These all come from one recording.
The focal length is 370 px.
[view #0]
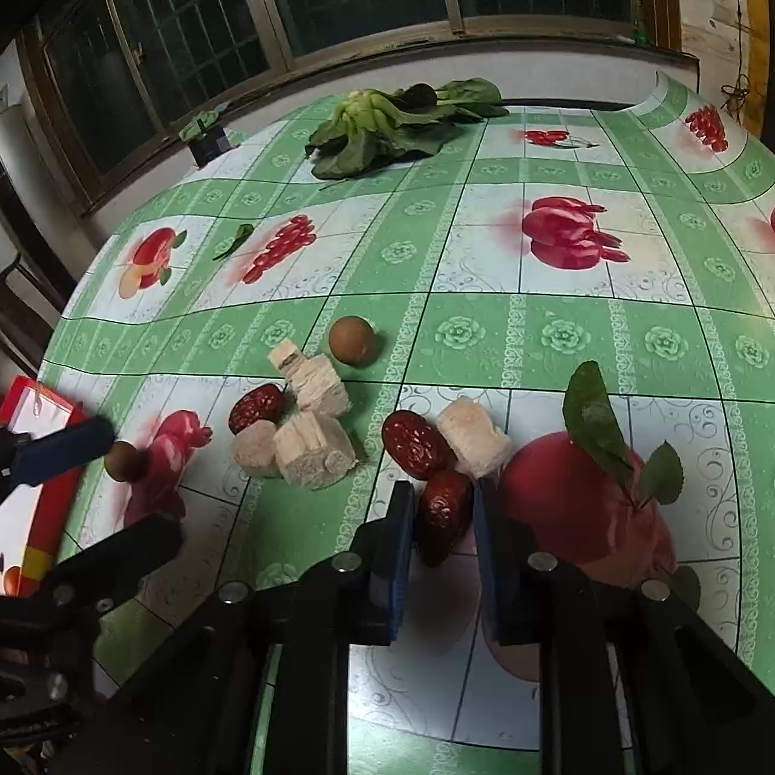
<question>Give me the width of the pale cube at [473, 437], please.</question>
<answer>1.7 cm.</answer>
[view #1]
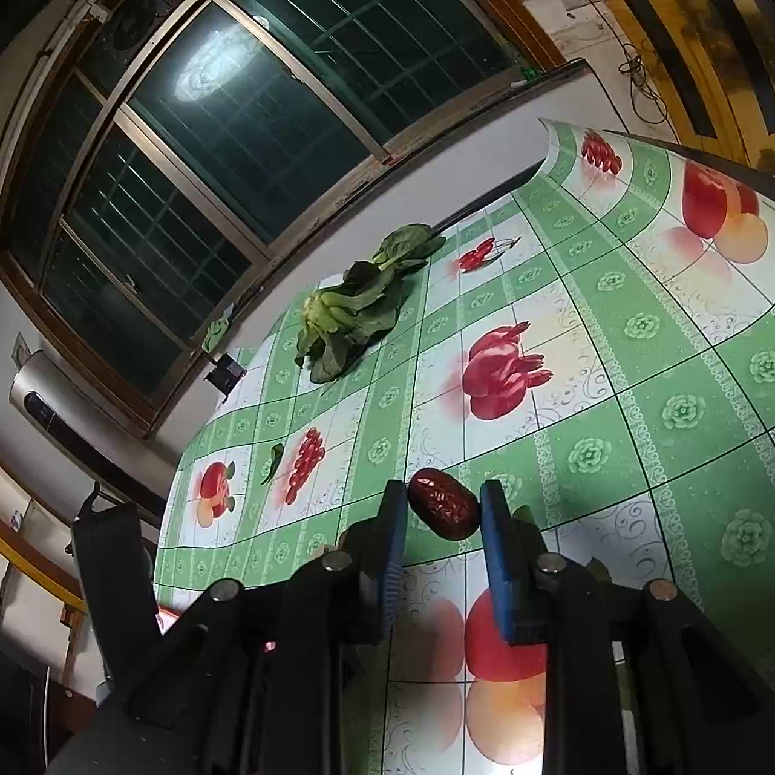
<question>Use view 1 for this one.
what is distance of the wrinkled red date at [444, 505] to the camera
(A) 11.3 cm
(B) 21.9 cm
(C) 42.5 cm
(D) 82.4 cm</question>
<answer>A</answer>
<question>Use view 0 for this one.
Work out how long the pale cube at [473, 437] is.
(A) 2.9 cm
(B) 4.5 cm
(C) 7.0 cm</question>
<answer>A</answer>
